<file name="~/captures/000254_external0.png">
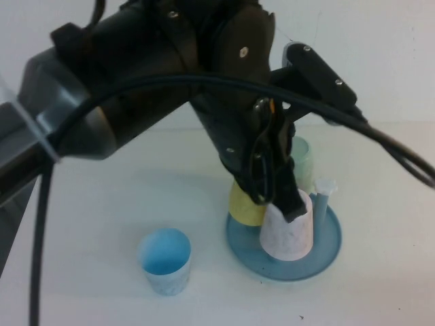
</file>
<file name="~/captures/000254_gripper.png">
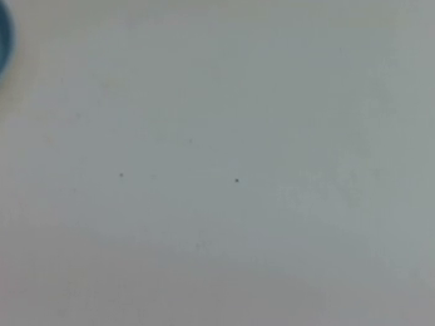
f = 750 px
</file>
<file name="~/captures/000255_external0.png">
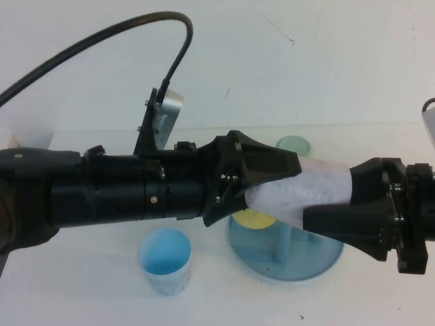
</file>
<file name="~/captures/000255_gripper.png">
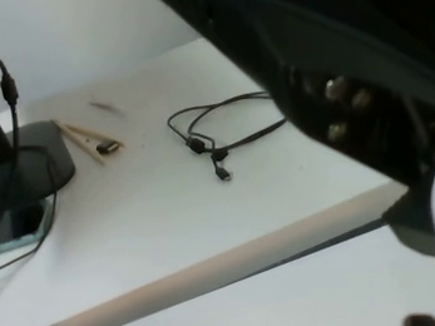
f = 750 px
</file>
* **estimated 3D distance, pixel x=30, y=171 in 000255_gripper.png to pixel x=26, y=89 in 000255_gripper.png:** 68.0 centimetres.
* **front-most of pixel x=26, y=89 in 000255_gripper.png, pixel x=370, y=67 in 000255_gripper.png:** Pixel x=370, y=67 in 000255_gripper.png.
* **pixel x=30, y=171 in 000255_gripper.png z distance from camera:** 95.1 centimetres.
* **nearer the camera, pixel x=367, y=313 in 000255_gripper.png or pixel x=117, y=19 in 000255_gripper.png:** Pixel x=367, y=313 in 000255_gripper.png.
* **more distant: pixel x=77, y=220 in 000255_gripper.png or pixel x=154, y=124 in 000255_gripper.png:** Pixel x=154, y=124 in 000255_gripper.png.
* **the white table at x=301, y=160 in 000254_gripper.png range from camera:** 35.6 centimetres.
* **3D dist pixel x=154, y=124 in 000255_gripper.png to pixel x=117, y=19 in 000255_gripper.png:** 53.1 centimetres.
